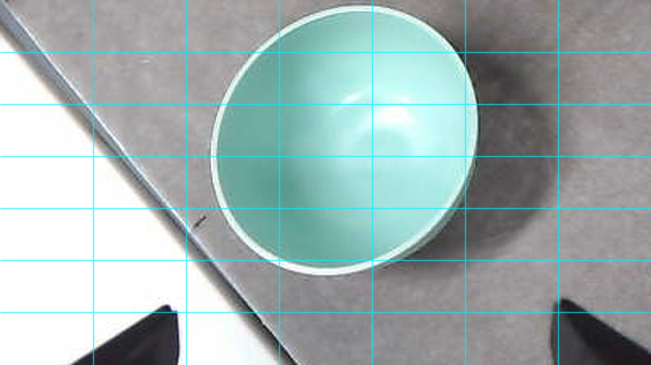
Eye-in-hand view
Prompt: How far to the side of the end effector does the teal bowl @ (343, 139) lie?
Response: Left: 10 millimeters.

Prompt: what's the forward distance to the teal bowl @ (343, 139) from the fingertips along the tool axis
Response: 233 millimeters.

